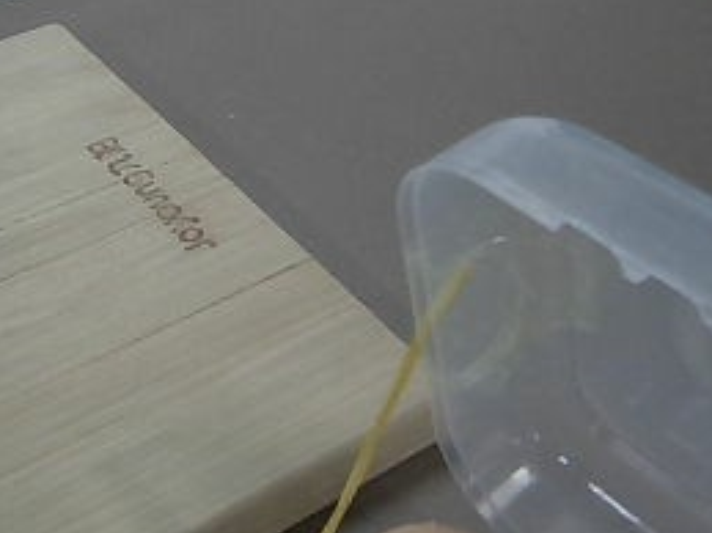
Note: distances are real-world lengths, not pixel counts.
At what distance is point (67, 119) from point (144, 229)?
0.068 metres

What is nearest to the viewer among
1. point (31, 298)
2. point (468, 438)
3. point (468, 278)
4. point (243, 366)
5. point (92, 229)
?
point (468, 278)

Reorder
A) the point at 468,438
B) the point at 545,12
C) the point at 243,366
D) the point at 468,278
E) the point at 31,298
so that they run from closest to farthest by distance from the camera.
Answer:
the point at 468,278 < the point at 468,438 < the point at 243,366 < the point at 31,298 < the point at 545,12

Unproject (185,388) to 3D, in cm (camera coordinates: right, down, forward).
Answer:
(-4.3, 3.1, 33.0)

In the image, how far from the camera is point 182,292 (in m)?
0.358

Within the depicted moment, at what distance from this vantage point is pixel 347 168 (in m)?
0.430

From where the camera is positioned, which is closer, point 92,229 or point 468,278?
point 468,278

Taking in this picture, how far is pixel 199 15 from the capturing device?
51.5 cm

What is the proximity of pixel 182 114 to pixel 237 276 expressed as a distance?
11.5cm

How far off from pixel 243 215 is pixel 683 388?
188 millimetres

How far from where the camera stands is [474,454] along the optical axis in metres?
0.257

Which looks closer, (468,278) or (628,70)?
(468,278)

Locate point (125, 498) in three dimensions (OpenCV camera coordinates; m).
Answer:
(-0.054, 0.053, 0.304)

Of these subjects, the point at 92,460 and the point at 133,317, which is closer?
the point at 92,460

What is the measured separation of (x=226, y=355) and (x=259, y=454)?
3.5 cm

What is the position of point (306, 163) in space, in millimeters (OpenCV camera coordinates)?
(-17, -35, 433)

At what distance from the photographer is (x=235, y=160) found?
43.4cm

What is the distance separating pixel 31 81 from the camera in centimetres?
44.7

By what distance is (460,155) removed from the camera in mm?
198

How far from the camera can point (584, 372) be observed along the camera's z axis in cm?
23.0

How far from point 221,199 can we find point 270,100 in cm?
8.6

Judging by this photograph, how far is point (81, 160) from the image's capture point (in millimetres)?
407

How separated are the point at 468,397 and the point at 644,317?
0.156 ft
